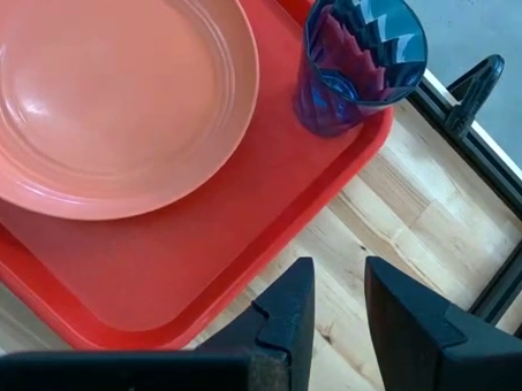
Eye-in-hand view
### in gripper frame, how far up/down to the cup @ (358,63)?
up by 5.9 centimeters

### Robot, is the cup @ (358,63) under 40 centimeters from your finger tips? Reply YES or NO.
YES

